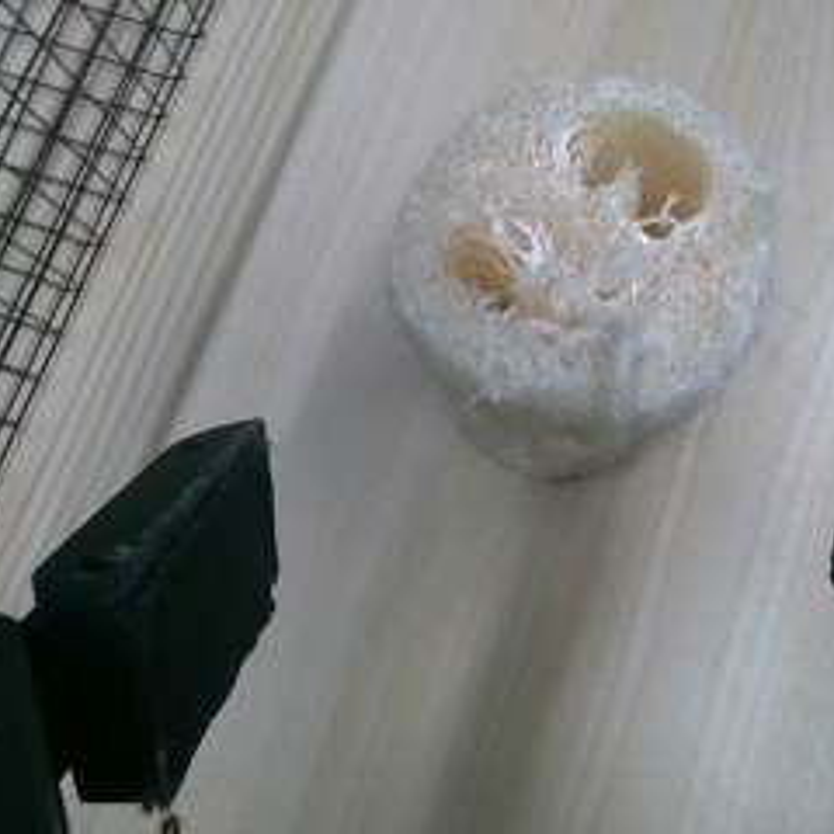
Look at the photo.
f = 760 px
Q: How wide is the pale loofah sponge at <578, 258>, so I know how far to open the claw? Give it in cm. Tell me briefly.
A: The real width of the pale loofah sponge at <578, 258> is roughly 5.8 cm.
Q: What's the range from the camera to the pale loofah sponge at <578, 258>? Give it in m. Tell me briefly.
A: Measured from the camera, the pale loofah sponge at <578, 258> is 0.113 m away.
